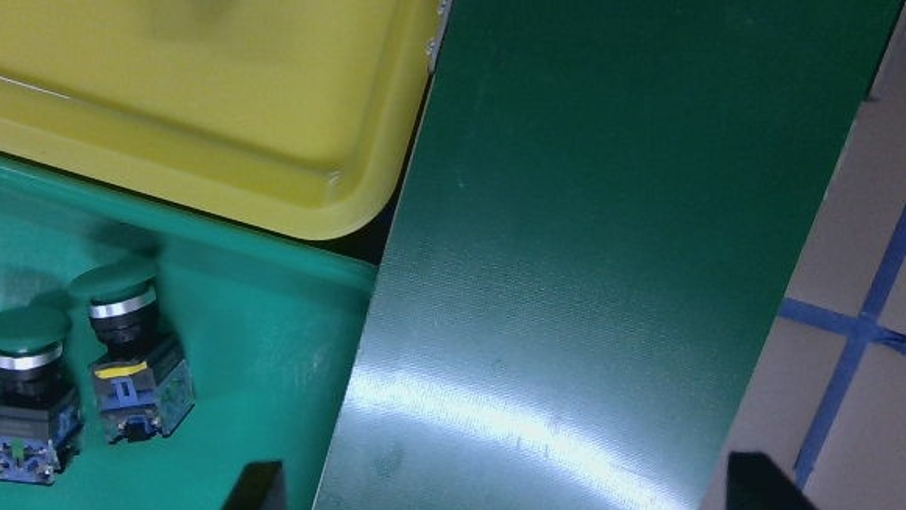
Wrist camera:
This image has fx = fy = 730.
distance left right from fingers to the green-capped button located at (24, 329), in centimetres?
20.3 centimetres to the left.
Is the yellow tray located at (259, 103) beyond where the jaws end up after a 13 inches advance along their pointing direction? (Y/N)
N.
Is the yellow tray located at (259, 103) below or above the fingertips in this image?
Above.
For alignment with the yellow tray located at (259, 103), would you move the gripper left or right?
Left.
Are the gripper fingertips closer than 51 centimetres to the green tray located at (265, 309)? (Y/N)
Y.
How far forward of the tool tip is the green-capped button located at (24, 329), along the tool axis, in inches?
Approximately 6.5 inches.
